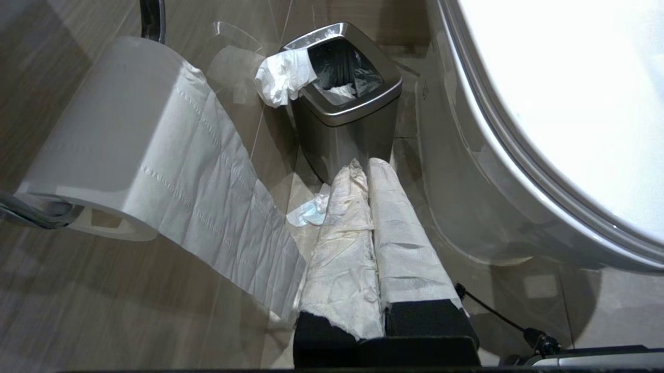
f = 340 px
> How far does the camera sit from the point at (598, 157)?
Along the camera's viewing axis, the point at (598, 157) is 331 mm out.
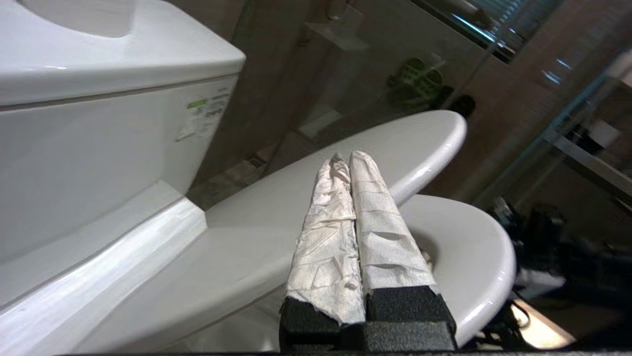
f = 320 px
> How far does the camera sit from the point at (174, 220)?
Along the camera's viewing axis, the point at (174, 220) is 533 mm out.
